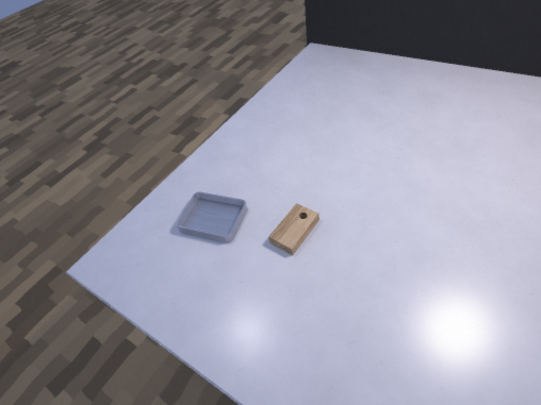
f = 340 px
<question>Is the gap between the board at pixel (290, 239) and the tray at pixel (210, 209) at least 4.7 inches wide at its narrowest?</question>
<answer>No.</answer>
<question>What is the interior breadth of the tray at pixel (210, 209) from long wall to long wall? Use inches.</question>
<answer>Around 2.9 inches.</answer>
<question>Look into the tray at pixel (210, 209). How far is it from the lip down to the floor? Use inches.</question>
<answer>Around 0.6 inches.</answer>
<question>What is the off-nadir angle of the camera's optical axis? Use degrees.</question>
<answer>Around 41°.</answer>
